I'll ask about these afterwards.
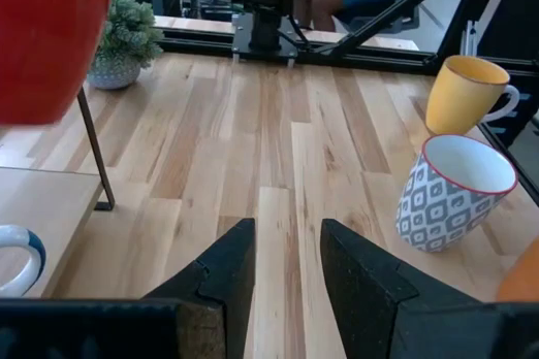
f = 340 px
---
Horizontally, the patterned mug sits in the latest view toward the right.
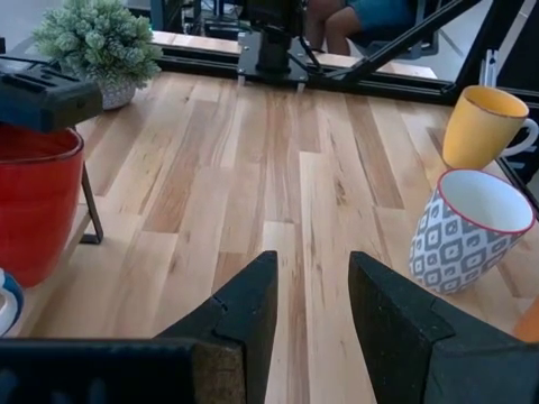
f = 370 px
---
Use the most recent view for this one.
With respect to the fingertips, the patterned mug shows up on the right side of the frame.
